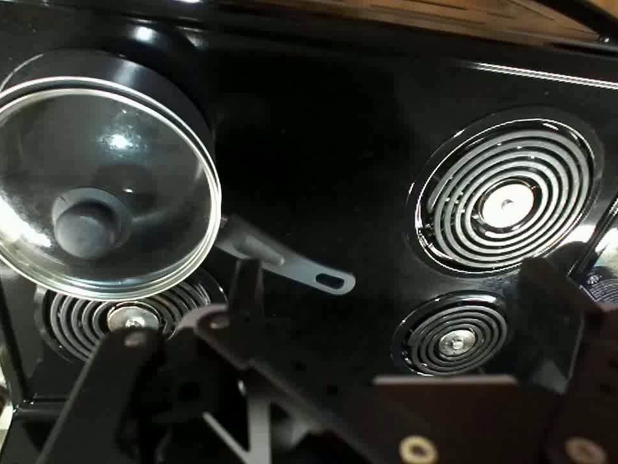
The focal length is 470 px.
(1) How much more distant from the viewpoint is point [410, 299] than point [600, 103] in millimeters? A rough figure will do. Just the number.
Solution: 139
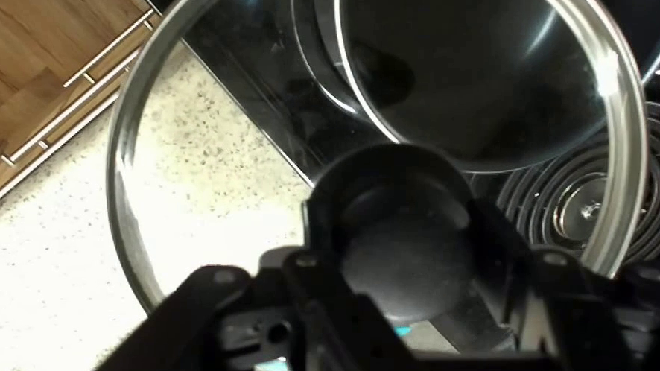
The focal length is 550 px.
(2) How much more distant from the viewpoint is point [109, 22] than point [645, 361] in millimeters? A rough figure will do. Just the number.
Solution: 1012
